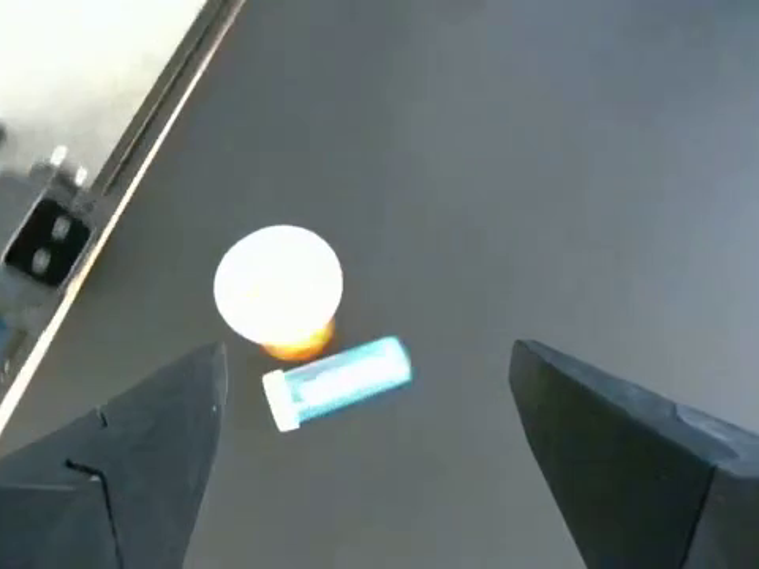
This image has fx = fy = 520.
Before approaching the pale blue bottle @ (339,381), how far must I move horizontally and vertically to be lined up? I need it in centimeters. Round it.
=> 1 cm to the left / 7 cm down.
How far forward until the jaws are level with the pale blue bottle @ (339,381)? I need it in centimeters. Round it.
=> Around 11 cm.
